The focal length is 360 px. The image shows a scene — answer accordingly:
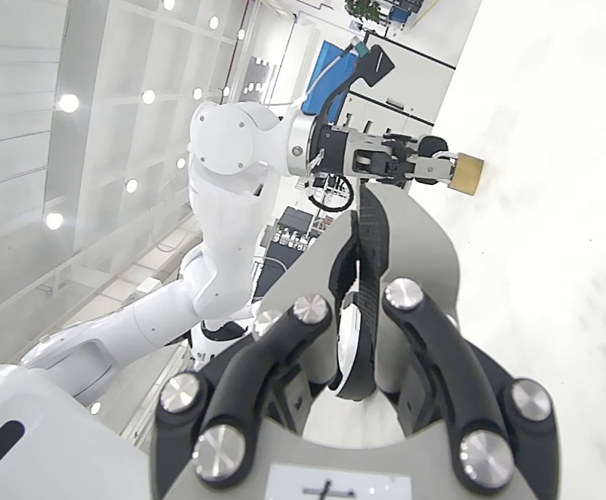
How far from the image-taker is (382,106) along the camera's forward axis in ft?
6.736

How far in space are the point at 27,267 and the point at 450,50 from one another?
507.4 centimetres

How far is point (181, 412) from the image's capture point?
0.074 m

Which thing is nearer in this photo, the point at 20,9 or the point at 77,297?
the point at 20,9

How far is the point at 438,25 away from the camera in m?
4.037

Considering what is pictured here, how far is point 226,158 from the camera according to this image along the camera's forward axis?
15.56 inches

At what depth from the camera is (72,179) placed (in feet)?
13.764

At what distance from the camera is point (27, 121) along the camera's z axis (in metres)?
3.339

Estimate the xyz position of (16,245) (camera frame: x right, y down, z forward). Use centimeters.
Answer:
(-296.5, -3.9, 385.8)

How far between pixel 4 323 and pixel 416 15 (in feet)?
22.881

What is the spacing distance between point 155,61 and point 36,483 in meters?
5.268

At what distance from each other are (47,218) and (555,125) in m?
4.886

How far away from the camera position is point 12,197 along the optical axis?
356.2cm

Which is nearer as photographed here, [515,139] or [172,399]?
[172,399]

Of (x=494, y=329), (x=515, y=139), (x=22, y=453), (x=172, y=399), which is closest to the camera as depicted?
(x=172, y=399)

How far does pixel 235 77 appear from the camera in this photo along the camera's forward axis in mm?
6337

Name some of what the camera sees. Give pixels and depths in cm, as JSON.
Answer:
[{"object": "padlock", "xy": [470, 172], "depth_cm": 39.4}]

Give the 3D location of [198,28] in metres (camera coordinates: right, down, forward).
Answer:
(-1.534, -3.244, 5.017)
